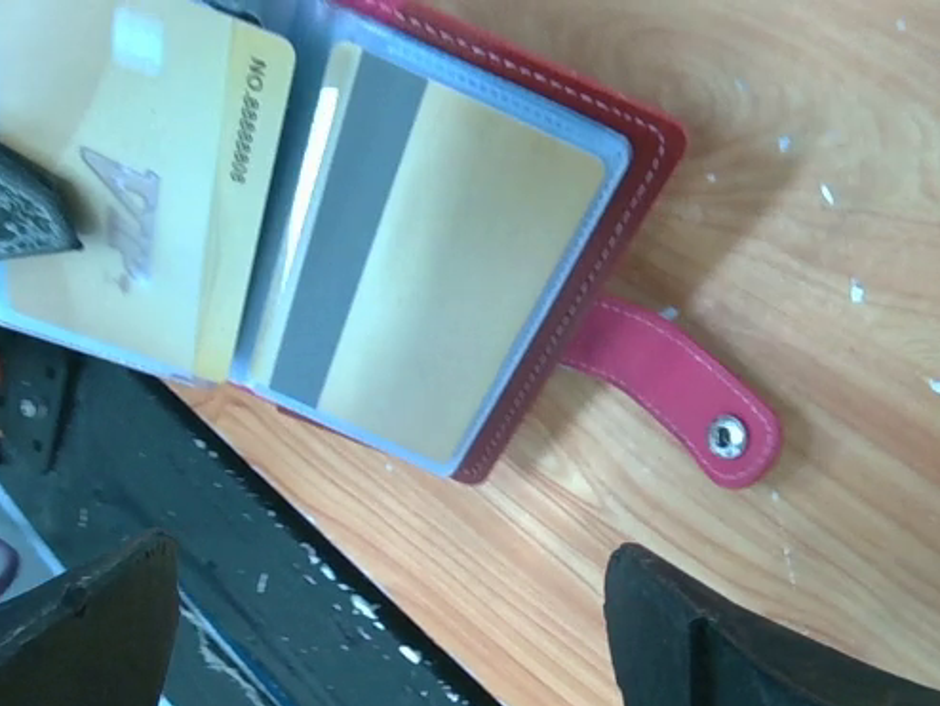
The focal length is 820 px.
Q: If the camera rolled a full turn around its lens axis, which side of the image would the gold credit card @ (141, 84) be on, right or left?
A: left
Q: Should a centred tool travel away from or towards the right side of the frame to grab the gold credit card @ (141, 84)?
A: away from
